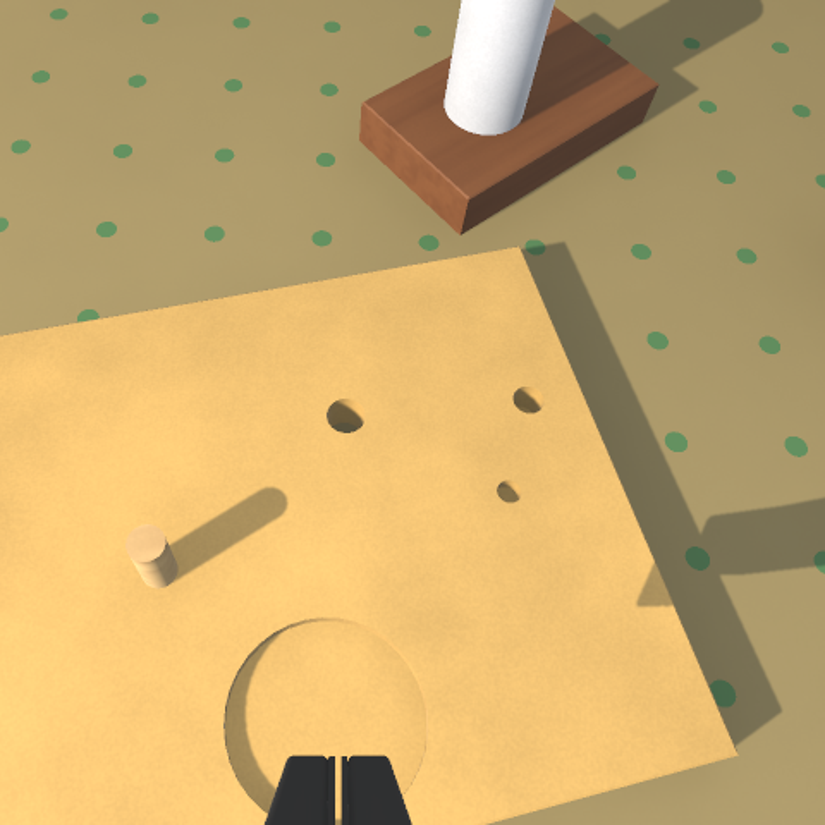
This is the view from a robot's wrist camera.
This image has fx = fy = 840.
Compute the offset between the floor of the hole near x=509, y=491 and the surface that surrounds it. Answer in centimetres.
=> 0.4
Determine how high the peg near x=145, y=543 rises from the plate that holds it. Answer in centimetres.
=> 1.8
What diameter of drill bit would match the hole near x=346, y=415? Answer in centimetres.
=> 0.9
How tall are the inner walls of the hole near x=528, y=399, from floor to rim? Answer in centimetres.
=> 1.0
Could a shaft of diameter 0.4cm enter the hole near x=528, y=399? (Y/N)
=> Y
